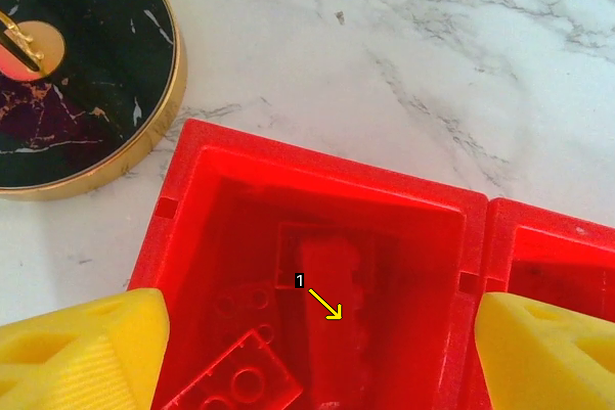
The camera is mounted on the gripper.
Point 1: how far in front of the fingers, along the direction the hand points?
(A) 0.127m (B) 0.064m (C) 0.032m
B
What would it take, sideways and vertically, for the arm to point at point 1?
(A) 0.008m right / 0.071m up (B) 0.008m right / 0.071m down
B
